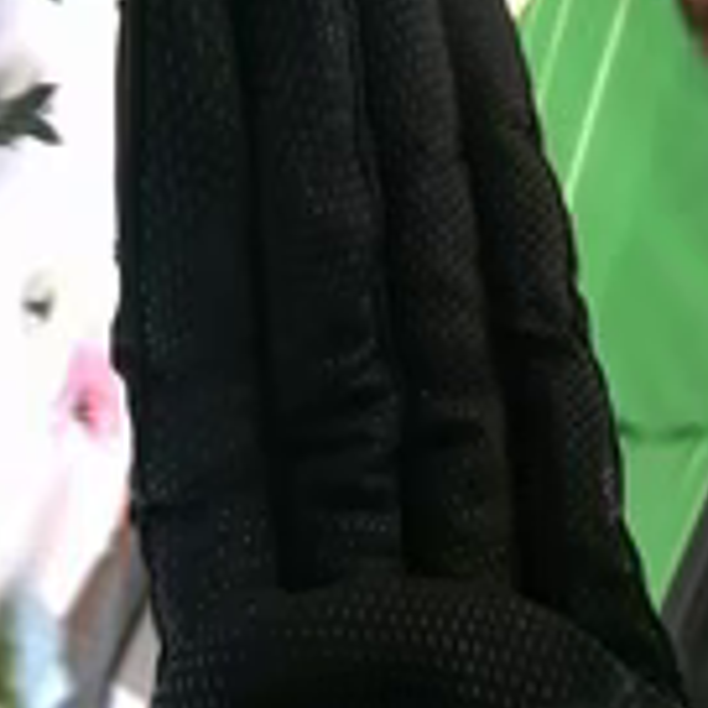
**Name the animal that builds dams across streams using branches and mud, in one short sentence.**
The beaver builds dams across streams.

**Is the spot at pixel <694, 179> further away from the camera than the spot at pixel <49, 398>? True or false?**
True

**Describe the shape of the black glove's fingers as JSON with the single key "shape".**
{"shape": "long and tubular"}

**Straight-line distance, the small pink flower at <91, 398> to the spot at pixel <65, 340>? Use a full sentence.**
In the real scene, the small pink flower at <91, 398> and the spot at pixel <65, 340> are separated by 4.7 cm, point to point.

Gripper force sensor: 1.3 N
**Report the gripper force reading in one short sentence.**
The gripper force reading is 1.3 N.

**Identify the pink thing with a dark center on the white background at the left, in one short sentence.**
It is a flower.

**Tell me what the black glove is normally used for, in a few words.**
covering and protecting a hand

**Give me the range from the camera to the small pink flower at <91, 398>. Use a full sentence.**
From the viewpoint of this photo, the small pink flower at <91, 398> is 36.0 cm away.

